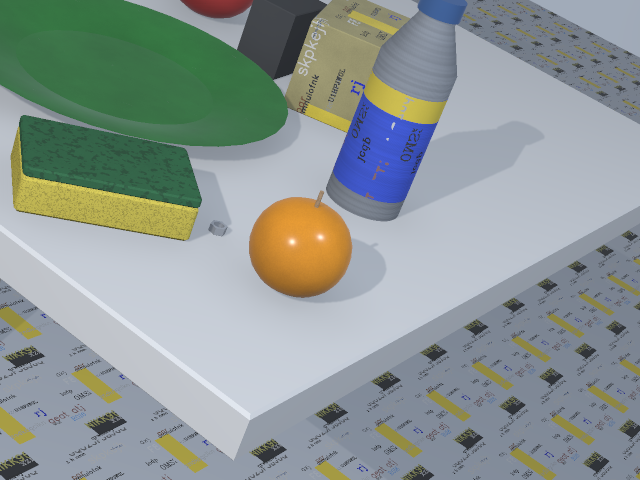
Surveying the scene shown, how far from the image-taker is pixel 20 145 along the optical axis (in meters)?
0.714

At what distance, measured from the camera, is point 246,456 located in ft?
6.463

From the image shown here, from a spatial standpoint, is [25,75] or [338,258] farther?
[25,75]

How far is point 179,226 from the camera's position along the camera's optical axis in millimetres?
721

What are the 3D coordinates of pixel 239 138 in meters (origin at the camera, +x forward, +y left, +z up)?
(0.846, 0.055, 0.070)

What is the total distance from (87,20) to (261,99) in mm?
156

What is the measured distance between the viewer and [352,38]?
0.936 metres

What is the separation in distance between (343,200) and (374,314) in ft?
0.437

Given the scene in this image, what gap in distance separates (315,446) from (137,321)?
1.452 meters

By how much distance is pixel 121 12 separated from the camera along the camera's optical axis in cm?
98.7

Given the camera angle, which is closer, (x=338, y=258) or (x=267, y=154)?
(x=338, y=258)

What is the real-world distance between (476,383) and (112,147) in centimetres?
176.7

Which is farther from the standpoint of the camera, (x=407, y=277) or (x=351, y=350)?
(x=407, y=277)

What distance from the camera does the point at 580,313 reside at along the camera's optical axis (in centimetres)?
285.2

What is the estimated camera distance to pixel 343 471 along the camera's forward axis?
2023 mm

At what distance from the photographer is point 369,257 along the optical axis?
794 mm

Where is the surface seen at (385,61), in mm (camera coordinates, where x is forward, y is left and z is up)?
(805, -43, 117)
